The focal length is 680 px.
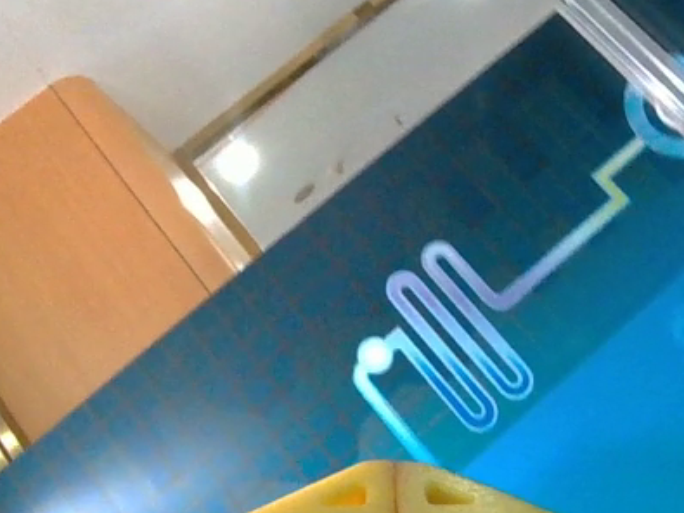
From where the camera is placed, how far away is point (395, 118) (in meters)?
3.260

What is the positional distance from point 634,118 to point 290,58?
81.15 inches

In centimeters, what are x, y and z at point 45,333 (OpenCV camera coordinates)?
(-75.1, 19.5, 177.7)

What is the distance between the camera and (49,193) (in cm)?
184.9

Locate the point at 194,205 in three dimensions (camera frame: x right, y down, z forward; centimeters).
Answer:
(-46.3, -16.3, 218.3)

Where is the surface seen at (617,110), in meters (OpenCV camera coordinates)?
(0.333, -0.177, 0.793)

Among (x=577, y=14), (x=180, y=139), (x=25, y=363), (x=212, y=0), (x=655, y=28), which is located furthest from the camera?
(x=180, y=139)

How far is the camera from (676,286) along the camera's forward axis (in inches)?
29.37

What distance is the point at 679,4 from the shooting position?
2.284 ft

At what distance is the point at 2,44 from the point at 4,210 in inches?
17.29

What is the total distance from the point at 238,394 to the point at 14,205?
1.332m

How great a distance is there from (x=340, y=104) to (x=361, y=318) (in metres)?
2.362

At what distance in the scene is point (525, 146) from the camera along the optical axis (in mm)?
799

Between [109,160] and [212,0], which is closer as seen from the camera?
[109,160]

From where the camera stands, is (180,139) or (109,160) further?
(180,139)

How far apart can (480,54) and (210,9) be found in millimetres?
1344

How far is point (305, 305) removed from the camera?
801 millimetres

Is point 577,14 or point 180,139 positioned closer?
point 577,14

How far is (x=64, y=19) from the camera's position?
5.703 feet

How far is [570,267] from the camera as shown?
767 mm

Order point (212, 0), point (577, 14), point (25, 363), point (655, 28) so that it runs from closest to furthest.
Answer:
1. point (655, 28)
2. point (577, 14)
3. point (25, 363)
4. point (212, 0)

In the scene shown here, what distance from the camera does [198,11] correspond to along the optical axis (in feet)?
6.769

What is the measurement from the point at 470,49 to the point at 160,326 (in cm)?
192.8
